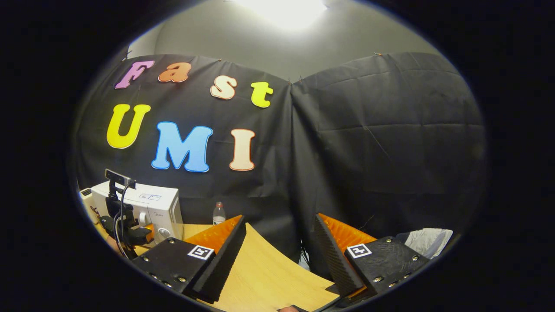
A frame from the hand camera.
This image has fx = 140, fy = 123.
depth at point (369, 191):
0.599 m
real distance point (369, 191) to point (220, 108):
1.043 m
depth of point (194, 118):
0.693 m
